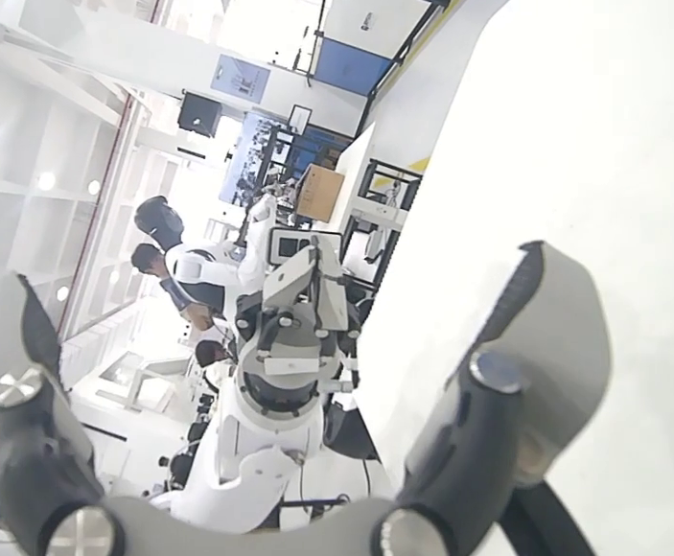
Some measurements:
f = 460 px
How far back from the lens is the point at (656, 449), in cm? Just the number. 22.9
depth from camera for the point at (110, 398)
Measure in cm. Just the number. 527.4
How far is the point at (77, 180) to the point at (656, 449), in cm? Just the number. 623.5
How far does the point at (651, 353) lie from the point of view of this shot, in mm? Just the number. 247
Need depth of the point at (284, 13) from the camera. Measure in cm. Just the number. 524.0
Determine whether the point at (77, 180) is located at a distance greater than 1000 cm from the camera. no
